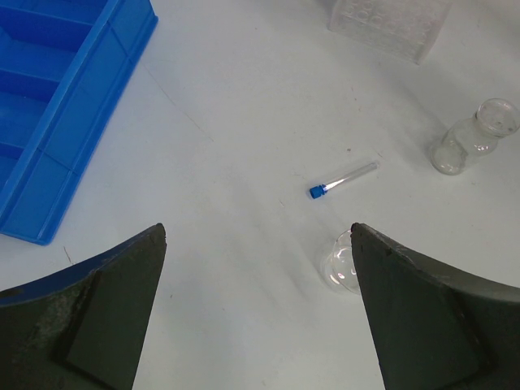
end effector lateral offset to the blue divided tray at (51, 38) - 273 mm to the left.
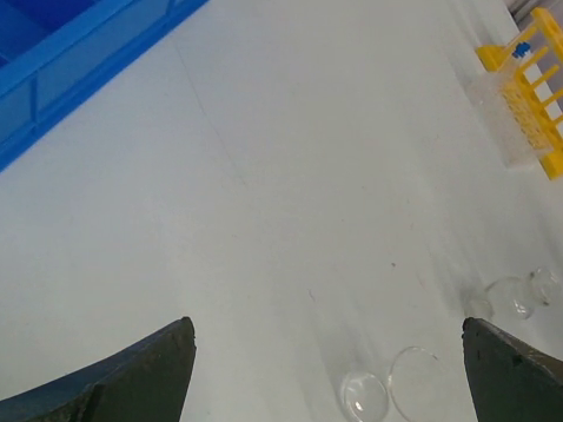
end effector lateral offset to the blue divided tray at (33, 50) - 164 mm to the left.
